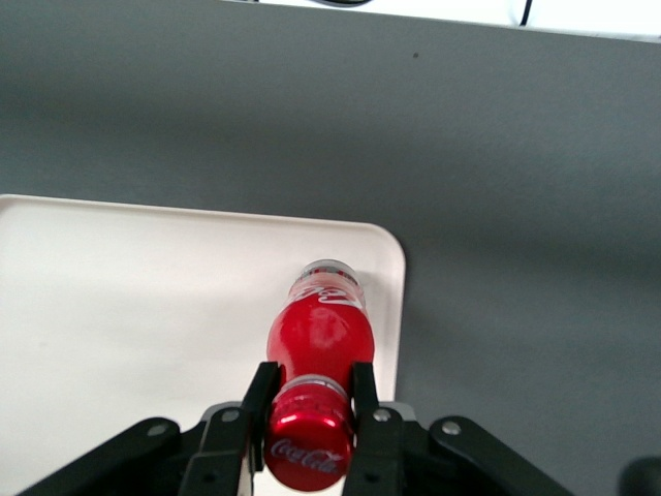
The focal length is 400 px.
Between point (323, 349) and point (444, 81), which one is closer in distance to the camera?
point (323, 349)

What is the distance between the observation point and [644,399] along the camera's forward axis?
12.63 inches

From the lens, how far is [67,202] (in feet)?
1.14

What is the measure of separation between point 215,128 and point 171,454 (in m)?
0.30

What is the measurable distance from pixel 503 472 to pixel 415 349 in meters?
0.25

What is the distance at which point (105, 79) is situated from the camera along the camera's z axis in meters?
0.35

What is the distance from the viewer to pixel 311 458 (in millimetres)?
118

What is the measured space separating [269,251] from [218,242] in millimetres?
44

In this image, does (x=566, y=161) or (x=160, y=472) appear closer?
(x=160, y=472)

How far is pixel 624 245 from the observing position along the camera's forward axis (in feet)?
1.08

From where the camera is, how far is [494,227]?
333 mm

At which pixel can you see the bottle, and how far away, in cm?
(318, 336), 15.9 cm

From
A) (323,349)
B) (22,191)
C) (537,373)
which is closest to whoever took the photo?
(323,349)

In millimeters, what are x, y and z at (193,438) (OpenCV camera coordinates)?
(-37, 49, 103)

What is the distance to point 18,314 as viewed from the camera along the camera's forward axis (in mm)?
343

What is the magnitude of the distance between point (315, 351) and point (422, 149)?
0.784 feet

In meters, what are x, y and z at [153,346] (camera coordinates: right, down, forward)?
(-0.155, 0.084, 0.338)

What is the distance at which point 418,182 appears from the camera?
1.108 ft
